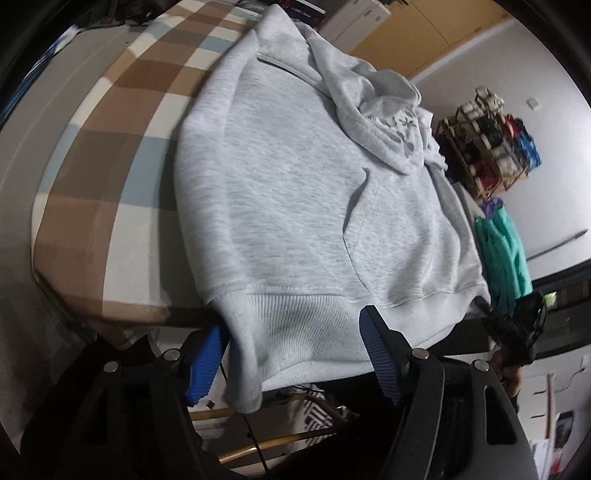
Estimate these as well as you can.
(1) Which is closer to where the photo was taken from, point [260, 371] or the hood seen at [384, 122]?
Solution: point [260, 371]
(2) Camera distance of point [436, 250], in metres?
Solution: 0.276
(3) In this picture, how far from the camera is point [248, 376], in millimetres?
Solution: 94
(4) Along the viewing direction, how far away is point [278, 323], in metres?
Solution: 0.114
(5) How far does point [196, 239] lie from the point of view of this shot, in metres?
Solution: 0.097
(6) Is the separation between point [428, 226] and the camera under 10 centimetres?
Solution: No.
